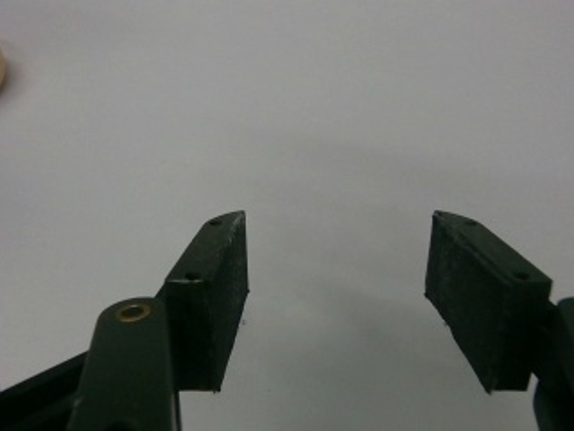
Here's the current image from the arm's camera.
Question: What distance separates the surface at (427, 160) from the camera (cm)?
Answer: 16.1 cm.

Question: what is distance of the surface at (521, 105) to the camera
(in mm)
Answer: Roughly 179 mm.

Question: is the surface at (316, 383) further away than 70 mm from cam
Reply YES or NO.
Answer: YES

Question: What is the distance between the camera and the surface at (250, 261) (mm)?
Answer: I'd estimate 138 mm.

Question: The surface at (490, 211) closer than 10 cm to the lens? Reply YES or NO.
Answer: NO

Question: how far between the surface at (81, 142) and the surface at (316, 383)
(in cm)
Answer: Around 13.8 cm.

